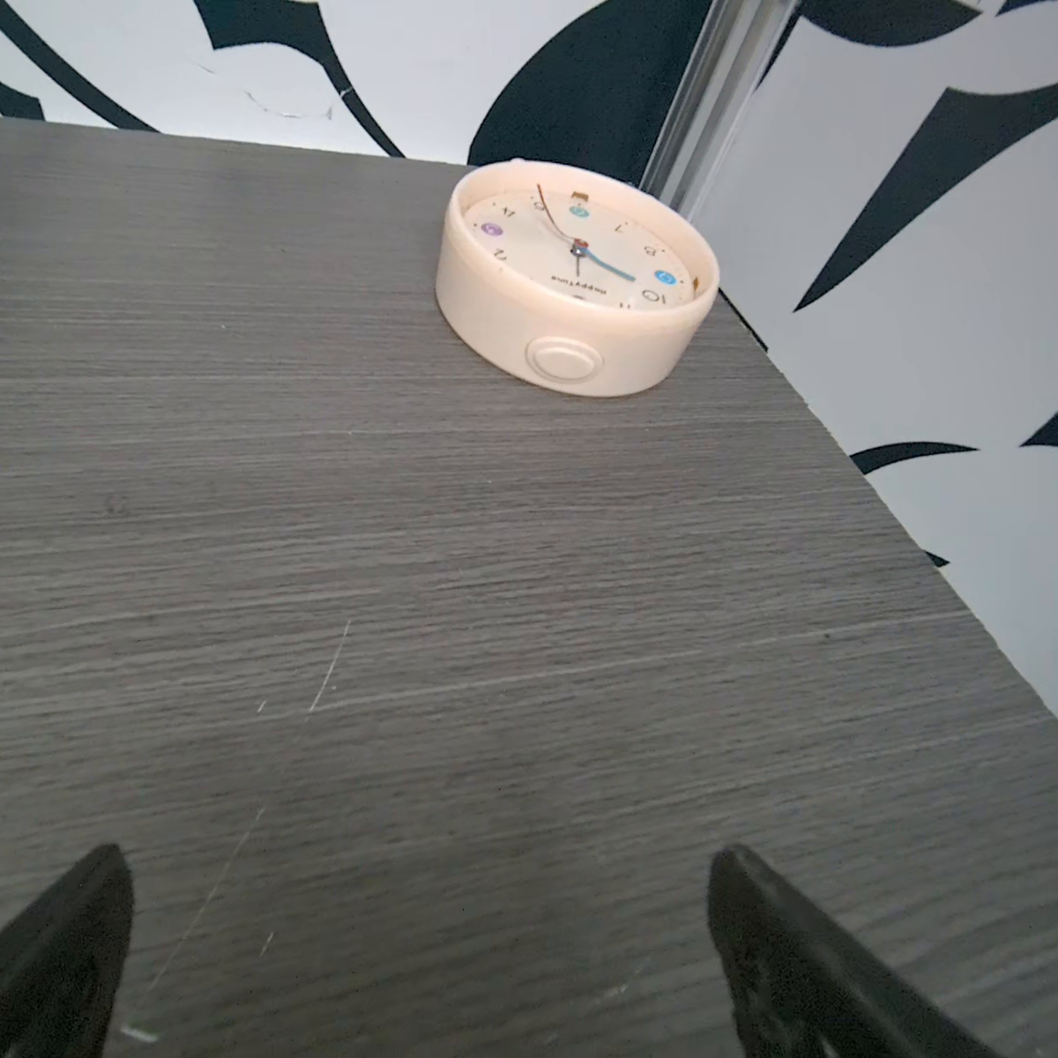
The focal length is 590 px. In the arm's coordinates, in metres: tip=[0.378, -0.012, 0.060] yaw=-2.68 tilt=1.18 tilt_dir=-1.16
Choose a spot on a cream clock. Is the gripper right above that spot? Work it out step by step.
Cream clock: at (578, 264)
Where the gripper would land: (420, 926)
Offset right in the image ≈ 0.059 m
Offset up in the image ≈ 0.229 m
Image right, in the arm's axes = (cos(yaw), sin(yaw)) = (cos(-2.68), sin(-2.68)) = (-0.895, -0.445)
Image up, in the arm's axes = (-sin(yaw), cos(yaw)) = (0.445, -0.895)
Move = offset right * image right + offset up * image up = 0.059 * (-0.895, -0.445) + 0.229 * (0.445, -0.895) = (0.049, -0.231) m
New position = tip + move = (0.378, -0.012) + (0.049, -0.231) = (0.427, -0.243) m
Length of the move = sqrt(0.049^2 + (-0.231)^2) = 0.236 m
Lined up (within 0.02 m)? 0.236 >= 0.02, so no
